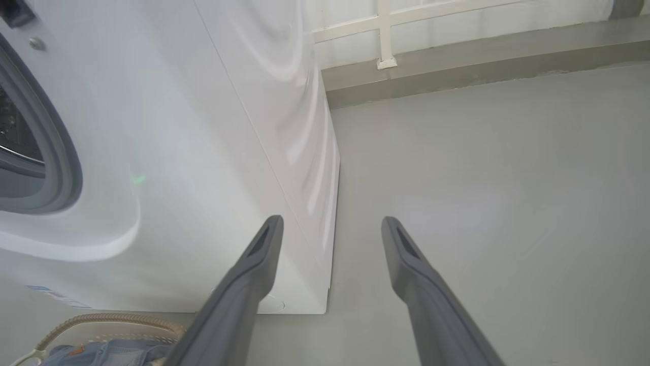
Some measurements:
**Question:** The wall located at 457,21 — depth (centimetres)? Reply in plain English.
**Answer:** In camera coordinates, the wall located at 457,21 has a depth of 96.8 cm.

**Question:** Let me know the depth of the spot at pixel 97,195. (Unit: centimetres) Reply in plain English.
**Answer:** Seen from the camera, the spot at pixel 97,195 lies at a depth of 27.6 cm.

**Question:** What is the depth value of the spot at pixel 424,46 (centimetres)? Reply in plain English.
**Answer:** As far as I can tell, the spot at pixel 424,46 is 104.7 cm from the camera.

